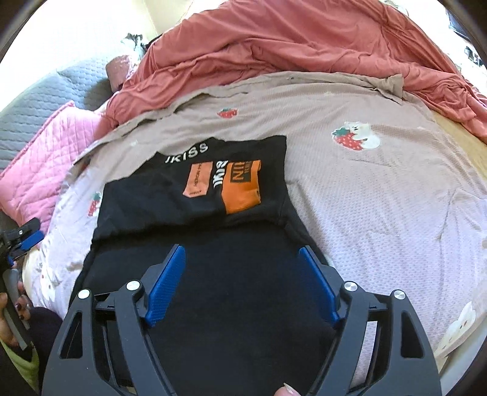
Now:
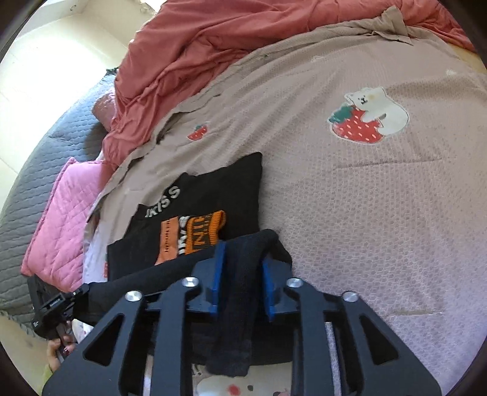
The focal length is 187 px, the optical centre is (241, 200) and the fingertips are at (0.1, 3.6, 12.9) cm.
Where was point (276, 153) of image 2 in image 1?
[294, 141]
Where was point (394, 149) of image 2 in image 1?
[368, 155]
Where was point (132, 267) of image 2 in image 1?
[146, 199]
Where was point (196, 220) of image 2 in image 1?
[236, 164]
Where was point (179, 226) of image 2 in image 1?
[214, 168]
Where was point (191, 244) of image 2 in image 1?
[229, 178]
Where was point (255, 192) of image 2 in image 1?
[282, 156]
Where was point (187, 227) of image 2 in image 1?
[226, 167]
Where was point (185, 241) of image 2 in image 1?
[223, 176]
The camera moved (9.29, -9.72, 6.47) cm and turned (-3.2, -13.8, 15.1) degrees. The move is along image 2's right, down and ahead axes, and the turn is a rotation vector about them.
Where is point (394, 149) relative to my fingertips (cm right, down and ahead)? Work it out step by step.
Same point in image 1: (368, 155)
Lens distortion: too large to triangulate
Estimated depth ≈ 12.4 cm
Right of the camera ≈ 14.0 cm
Down from the camera ≈ -4.7 cm
From the fingertips = (right, down, depth) - fingertips = (14.0, -4.7, 12.4) - (0.1, 3.6, 12.9) = (13.9, -8.3, -0.5) cm
Would the fingertips close on that exact spot? no
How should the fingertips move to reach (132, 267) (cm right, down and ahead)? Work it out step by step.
Same point in image 1: (146, 199)
Lens distortion: too large to triangulate
Estimated depth ≈ 26.2 cm
Right of the camera ≈ -18.4 cm
Down from the camera ≈ 11.3 cm
From the fingertips = (right, down, depth) - fingertips = (-18.4, 11.3, 26.2) - (0.1, 3.6, 12.9) = (-18.5, 7.7, 13.3) cm
Would the fingertips close on that exact spot? no
